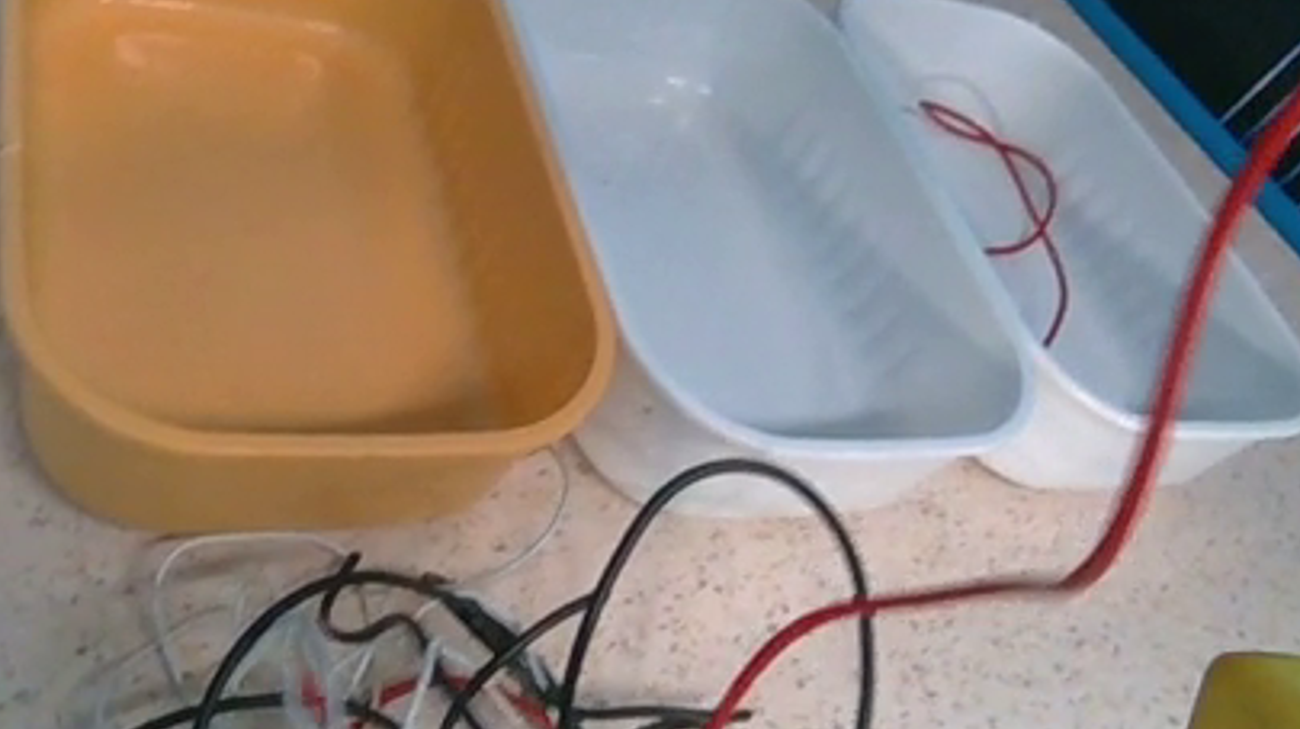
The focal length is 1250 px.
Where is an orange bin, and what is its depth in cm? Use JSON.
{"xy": [306, 300], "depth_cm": 40.3}
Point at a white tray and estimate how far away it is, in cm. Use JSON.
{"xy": [813, 316], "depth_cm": 49.8}
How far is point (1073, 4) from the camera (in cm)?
85.8
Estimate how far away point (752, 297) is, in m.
0.492
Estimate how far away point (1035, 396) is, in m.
0.414
